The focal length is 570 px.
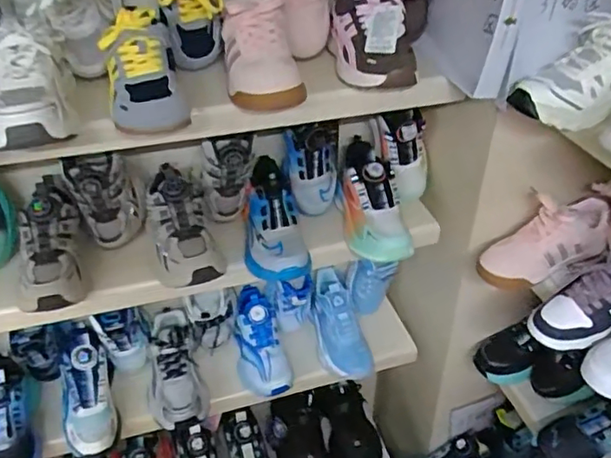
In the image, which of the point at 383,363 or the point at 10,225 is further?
the point at 383,363

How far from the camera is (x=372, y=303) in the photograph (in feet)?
4.060

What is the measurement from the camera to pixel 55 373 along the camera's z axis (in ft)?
3.575

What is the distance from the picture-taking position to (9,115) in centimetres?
60.1

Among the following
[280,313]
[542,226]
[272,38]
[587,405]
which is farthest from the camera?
[280,313]

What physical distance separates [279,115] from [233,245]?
301mm

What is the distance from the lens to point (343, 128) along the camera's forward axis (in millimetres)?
1017

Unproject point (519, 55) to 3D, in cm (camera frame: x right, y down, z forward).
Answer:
(29.4, -23.9, 77.4)

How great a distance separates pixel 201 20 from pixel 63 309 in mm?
454

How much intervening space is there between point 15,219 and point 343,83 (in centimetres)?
55.7

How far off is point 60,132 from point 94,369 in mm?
542

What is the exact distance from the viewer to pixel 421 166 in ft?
3.199

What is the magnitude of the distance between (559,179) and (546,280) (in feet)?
0.542

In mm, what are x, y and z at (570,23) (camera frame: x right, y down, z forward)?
(354, -274, 750)

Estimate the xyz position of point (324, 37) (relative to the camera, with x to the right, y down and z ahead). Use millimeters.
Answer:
(28, -281, 831)

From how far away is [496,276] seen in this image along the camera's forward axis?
886mm

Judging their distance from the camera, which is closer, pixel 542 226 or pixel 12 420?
pixel 542 226

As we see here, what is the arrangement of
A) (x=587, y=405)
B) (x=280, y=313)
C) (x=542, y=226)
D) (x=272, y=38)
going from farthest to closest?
(x=280, y=313) → (x=587, y=405) → (x=542, y=226) → (x=272, y=38)

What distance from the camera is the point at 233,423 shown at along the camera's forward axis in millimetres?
1195

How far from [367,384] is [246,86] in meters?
0.802

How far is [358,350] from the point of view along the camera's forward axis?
109.6 centimetres

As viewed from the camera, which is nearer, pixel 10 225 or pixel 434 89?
pixel 434 89

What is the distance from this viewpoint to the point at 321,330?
1132 mm
